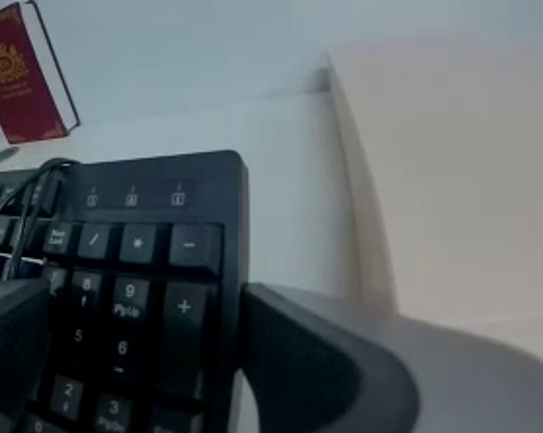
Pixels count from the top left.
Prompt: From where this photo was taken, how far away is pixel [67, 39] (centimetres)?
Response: 29.4

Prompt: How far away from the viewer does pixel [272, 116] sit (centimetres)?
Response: 33.3

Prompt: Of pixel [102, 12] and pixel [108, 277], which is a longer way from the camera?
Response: pixel [102, 12]

